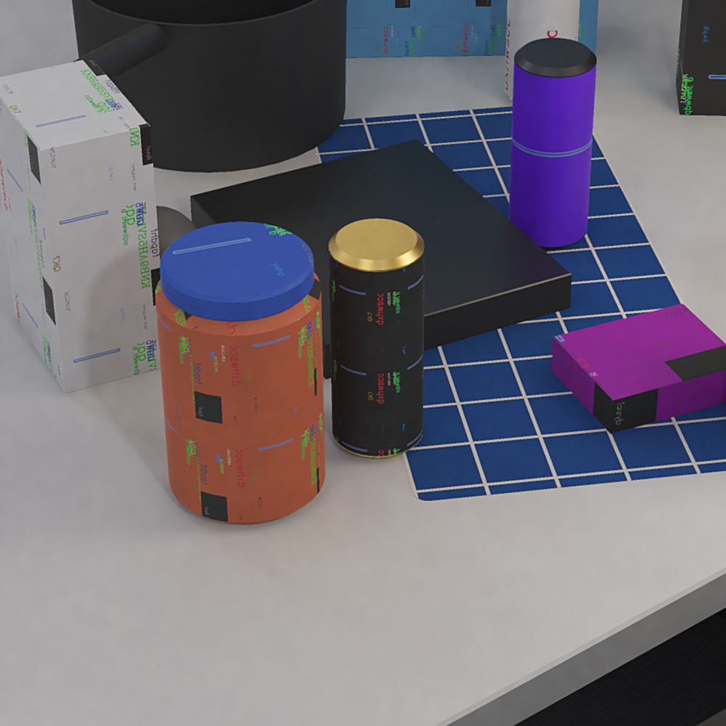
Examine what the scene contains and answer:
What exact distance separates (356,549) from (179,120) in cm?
44.8

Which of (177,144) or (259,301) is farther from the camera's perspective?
(177,144)

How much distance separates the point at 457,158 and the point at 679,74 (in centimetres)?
19.2

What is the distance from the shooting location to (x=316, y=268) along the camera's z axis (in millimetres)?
1354

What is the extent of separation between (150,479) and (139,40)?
0.352m

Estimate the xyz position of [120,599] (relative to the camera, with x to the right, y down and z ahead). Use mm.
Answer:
(-129, 125, 1128)

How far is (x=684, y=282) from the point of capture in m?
1.387

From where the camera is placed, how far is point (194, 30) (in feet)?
4.761

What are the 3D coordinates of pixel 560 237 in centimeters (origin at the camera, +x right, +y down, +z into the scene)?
(13.1, -8.4, 141.3)

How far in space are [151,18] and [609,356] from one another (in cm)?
55.0

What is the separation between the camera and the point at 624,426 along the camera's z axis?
1247 mm

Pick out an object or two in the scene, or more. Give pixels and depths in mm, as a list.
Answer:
- jar [242, 372]: 1116 mm
- can [377, 337]: 1177 mm

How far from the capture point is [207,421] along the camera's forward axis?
113.7cm

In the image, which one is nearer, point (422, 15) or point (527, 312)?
point (527, 312)

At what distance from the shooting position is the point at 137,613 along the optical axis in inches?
44.02

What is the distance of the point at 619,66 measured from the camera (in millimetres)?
1653

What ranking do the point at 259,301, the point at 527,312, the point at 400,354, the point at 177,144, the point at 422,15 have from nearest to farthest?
the point at 259,301 < the point at 400,354 < the point at 527,312 < the point at 177,144 < the point at 422,15

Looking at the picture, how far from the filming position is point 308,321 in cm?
112.4
